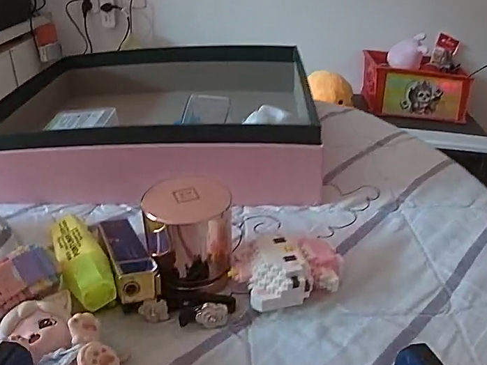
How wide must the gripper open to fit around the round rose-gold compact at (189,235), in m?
I'd estimate 0.042 m.
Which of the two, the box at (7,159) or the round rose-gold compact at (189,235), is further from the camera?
The box is the farther one.
